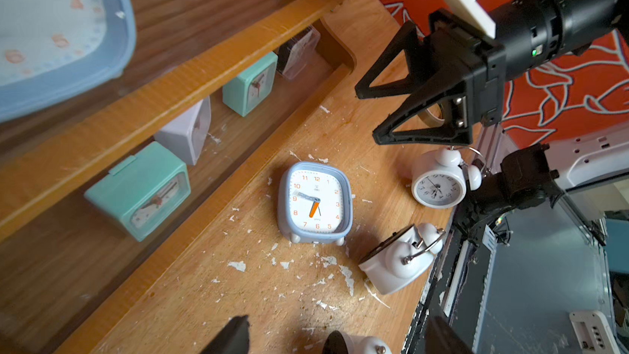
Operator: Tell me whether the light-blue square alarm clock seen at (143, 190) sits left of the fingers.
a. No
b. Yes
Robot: b.
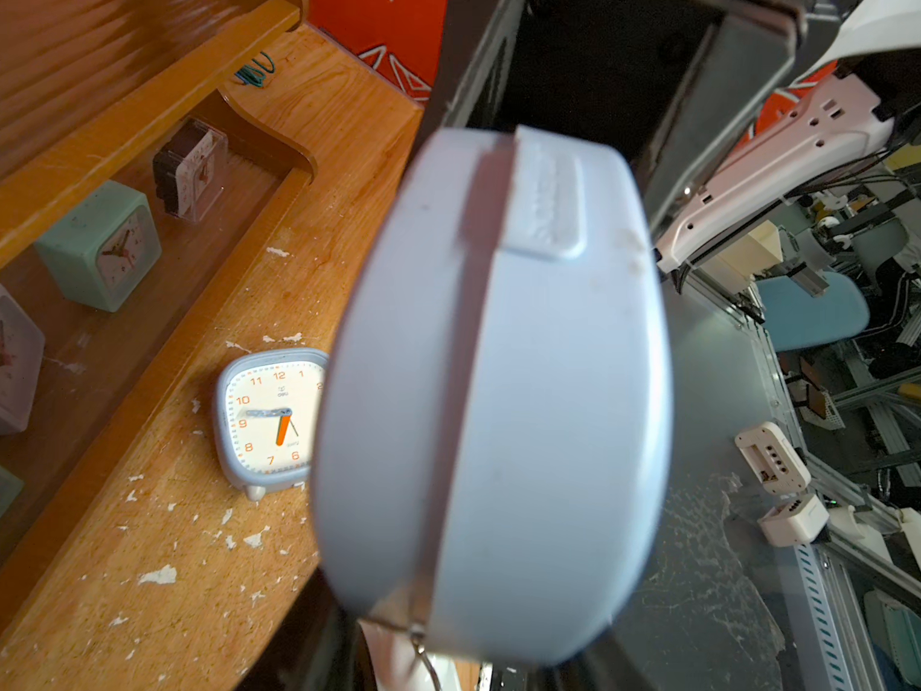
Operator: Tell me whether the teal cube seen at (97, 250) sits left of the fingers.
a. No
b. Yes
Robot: b.
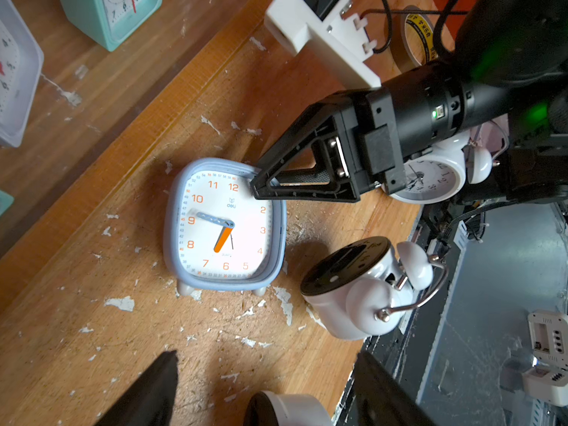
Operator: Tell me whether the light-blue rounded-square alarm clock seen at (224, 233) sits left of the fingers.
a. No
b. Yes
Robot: b.
